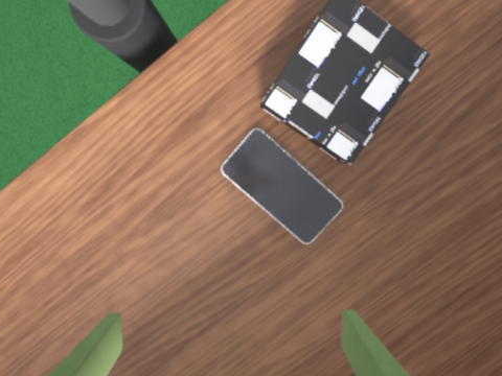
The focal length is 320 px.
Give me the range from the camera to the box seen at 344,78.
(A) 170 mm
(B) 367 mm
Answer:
(B)
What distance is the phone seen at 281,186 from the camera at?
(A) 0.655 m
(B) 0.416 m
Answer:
(B)
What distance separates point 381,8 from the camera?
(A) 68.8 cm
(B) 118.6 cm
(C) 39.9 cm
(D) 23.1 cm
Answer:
(C)
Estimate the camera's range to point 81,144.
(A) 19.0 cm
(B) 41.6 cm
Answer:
(B)
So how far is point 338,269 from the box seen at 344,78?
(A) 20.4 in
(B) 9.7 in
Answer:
(B)
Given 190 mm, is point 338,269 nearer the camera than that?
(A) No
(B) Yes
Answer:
(A)
